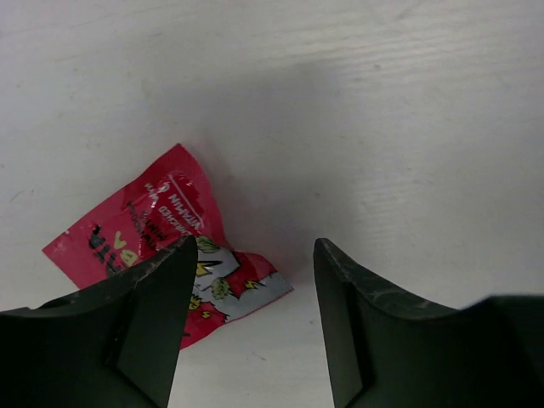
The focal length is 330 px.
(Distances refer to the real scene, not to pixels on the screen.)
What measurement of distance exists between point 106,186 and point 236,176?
0.217 ft

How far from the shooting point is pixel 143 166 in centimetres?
15.9

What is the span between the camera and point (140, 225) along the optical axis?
0.519 feet

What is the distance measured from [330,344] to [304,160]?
7.7 cm

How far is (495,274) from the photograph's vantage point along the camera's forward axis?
156mm

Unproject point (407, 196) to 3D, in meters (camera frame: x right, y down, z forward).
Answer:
(0.064, -0.005, 0.149)

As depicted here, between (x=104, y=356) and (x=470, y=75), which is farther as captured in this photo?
(x=470, y=75)

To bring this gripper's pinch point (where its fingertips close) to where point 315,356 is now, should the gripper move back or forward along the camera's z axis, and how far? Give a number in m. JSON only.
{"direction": "forward", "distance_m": 0.033}

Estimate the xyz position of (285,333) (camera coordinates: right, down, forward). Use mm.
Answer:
(11, 68, 180)

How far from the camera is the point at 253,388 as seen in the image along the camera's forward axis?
19.4 cm

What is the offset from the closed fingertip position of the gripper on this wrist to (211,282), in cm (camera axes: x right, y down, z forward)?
(-2.1, 2.0, 1.1)

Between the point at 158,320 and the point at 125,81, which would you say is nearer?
the point at 158,320

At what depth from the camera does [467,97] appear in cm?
13.4

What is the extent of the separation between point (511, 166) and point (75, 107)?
195 millimetres

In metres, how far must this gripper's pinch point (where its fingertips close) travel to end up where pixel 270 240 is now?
0.016

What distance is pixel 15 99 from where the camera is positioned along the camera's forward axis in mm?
156

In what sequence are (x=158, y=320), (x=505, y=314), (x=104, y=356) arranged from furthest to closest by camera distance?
(x=158, y=320), (x=104, y=356), (x=505, y=314)

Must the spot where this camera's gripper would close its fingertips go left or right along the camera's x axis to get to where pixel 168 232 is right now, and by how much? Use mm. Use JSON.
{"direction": "left", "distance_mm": 41}

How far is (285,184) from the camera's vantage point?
153 mm

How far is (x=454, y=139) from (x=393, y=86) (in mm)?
34

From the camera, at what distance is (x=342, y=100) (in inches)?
5.50

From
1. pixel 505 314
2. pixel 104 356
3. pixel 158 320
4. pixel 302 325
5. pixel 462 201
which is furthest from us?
pixel 302 325

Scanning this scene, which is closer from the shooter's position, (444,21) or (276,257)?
(444,21)

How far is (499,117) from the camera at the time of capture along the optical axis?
135 millimetres

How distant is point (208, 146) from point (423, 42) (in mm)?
98

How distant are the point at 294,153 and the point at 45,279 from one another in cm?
15.7

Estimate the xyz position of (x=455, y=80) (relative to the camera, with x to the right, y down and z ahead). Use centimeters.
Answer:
(7.6, -5.1, 13.2)
